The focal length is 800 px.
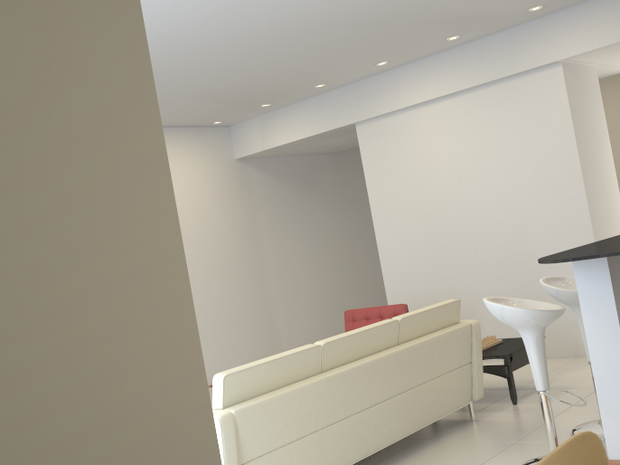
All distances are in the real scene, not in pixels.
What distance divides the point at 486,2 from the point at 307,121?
328 centimetres

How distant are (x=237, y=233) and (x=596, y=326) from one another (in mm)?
6397

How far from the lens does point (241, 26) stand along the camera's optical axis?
19.6 ft

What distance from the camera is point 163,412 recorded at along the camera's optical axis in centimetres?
192

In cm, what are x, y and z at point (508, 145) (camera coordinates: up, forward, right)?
(85, 779, 194)

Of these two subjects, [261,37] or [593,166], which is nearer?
[261,37]

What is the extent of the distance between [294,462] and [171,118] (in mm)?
5487

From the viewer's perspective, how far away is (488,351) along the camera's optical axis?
249 inches

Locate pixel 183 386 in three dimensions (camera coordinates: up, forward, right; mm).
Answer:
(-379, 1975, -310)

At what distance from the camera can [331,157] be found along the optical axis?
1166 centimetres

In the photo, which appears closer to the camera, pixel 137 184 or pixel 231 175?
pixel 137 184

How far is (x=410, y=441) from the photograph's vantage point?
18.6ft

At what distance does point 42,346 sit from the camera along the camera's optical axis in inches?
67.8

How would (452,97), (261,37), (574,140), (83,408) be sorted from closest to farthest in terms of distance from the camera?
(83,408), (261,37), (574,140), (452,97)

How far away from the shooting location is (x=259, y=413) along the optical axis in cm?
420

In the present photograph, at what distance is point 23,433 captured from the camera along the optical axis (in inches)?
65.5

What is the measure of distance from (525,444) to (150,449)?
3750 millimetres

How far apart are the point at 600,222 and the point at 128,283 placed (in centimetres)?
642

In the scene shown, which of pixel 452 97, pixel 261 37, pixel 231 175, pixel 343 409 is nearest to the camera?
pixel 343 409

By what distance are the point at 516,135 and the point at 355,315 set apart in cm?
234

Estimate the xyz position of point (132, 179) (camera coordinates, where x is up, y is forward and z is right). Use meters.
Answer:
(0.13, 1.95, -0.43)

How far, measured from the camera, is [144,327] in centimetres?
192

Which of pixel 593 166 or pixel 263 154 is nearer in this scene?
pixel 593 166
